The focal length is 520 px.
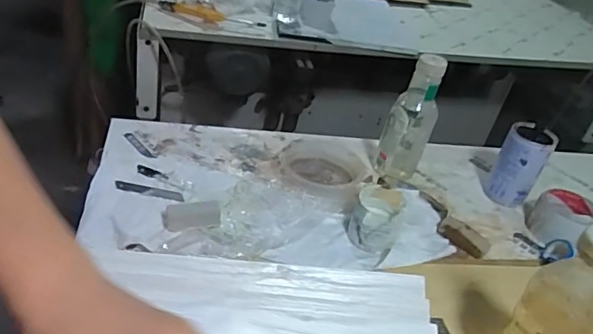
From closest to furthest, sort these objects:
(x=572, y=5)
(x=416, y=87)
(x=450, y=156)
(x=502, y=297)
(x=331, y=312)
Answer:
1. (x=331, y=312)
2. (x=502, y=297)
3. (x=416, y=87)
4. (x=450, y=156)
5. (x=572, y=5)

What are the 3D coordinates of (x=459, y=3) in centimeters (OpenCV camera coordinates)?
(50.7, -51.5, 169.3)

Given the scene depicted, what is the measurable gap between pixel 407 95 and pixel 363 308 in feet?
1.632

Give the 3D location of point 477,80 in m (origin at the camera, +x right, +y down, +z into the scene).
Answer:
(0.622, -0.297, 1.871)

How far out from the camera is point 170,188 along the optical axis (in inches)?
28.85

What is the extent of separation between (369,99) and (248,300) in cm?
147.3

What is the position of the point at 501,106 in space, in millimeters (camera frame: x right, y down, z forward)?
(707, -211, 1890)

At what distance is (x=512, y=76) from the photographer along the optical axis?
1.814 meters

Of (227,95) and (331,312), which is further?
(227,95)

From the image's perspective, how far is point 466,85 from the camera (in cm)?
189.7

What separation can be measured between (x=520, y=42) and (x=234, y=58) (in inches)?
30.63

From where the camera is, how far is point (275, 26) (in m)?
1.261

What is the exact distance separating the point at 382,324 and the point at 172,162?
0.486 meters

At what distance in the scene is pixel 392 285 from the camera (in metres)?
0.420

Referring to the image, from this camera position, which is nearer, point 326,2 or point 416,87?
point 416,87

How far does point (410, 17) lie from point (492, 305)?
1018 millimetres

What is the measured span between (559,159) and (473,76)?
904mm

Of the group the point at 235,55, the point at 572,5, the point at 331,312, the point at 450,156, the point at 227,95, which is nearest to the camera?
the point at 331,312

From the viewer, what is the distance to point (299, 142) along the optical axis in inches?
33.18

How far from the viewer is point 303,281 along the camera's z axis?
0.404 m

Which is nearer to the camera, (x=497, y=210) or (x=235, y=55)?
(x=497, y=210)

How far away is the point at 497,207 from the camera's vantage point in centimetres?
85.6

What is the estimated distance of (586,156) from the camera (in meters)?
1.058
